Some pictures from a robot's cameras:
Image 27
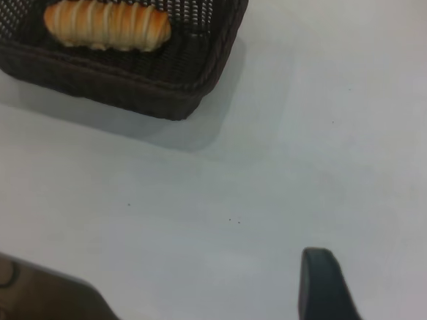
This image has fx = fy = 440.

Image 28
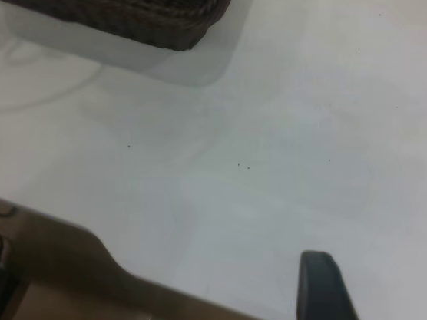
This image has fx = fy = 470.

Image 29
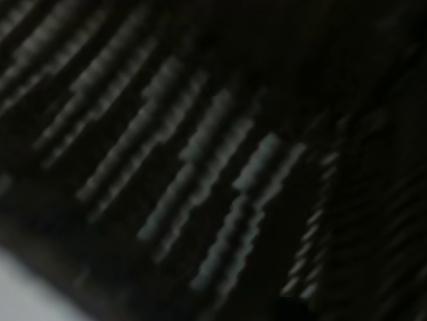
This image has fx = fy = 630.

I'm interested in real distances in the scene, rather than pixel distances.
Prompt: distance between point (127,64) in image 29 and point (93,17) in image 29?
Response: Approximately 2.3 cm.

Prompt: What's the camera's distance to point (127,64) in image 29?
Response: About 24.2 cm from the camera.

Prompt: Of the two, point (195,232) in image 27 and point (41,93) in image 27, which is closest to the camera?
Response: Point (195,232) in image 27, it seems.

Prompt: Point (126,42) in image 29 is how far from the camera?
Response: 24.3 cm from the camera.

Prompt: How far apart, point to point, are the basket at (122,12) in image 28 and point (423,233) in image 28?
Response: About 32.7 cm apart.

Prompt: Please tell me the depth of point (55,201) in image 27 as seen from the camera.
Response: 46.3 cm from the camera.

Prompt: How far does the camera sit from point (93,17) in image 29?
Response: Looks like 24.4 cm.

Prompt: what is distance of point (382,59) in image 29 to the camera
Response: Around 20.5 cm.

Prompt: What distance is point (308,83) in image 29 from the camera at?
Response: Estimated at 22.1 cm.

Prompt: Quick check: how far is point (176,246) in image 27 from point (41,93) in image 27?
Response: 25.3 cm or so.

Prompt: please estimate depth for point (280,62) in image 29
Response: The camera is 22.2 cm from point (280,62) in image 29.

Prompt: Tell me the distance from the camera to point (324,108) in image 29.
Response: Point (324,108) in image 29 sits about 22.2 cm away.

